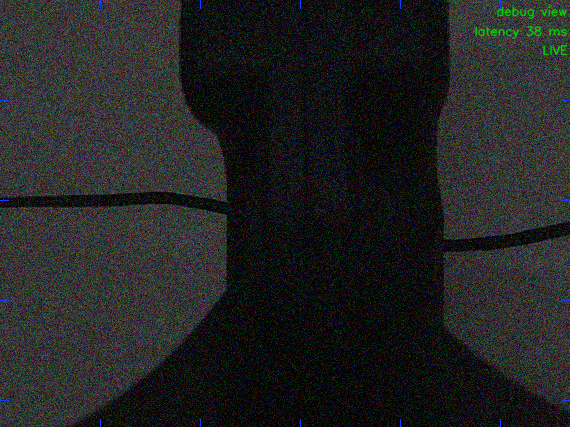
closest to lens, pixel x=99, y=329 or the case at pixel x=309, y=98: the case at pixel x=309, y=98
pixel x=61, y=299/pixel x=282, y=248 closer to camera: pixel x=282, y=248
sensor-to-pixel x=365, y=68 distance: 10 centimetres
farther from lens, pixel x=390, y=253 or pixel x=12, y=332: pixel x=12, y=332
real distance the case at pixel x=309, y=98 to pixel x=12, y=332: 33 centimetres
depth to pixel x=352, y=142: 11 centimetres
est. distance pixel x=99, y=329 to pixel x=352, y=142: 30 centimetres
